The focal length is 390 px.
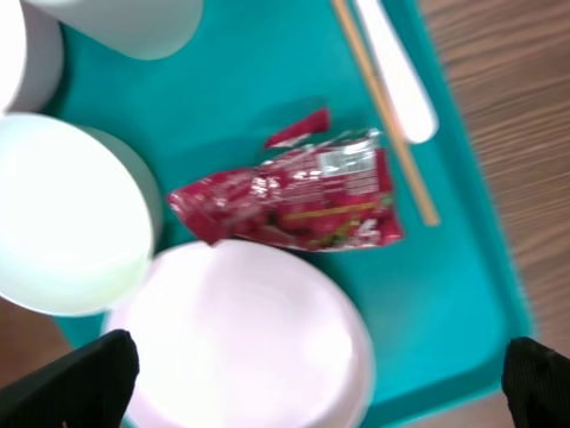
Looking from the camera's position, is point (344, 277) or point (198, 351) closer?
point (344, 277)

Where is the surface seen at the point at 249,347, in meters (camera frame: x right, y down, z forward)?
(-0.025, 0.098, 0.286)

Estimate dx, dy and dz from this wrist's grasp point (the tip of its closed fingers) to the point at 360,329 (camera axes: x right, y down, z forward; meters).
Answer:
(0.043, 0.045, 0.164)

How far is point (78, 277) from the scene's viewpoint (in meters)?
0.269

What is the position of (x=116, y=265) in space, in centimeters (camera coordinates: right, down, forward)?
(-11.2, 3.5, 27.0)

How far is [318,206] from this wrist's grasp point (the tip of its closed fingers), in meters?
0.146

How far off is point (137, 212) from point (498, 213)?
24.0 centimetres

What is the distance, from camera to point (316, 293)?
0.267 meters

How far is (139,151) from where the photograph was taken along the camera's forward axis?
266 mm

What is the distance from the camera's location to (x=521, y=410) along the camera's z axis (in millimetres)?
82

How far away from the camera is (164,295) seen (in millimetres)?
283

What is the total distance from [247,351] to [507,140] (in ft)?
0.759

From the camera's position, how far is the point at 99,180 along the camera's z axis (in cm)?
26.5

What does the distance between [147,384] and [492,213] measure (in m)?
0.276

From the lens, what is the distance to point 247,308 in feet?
0.914

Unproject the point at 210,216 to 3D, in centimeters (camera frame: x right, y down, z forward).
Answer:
(-4.4, 0.2, 23.9)

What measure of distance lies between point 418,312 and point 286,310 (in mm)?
94

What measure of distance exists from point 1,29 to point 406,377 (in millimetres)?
355

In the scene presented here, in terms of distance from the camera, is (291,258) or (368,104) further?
(291,258)

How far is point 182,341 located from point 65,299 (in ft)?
0.272

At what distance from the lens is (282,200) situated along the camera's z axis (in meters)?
0.236

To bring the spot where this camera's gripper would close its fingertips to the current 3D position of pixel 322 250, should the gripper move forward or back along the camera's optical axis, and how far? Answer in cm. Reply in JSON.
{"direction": "forward", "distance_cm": 14.8}

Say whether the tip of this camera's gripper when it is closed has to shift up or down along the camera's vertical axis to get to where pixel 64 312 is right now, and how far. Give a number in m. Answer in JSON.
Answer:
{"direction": "down", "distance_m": 0.027}

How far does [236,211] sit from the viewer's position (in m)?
0.239

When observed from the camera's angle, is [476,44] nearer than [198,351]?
Yes
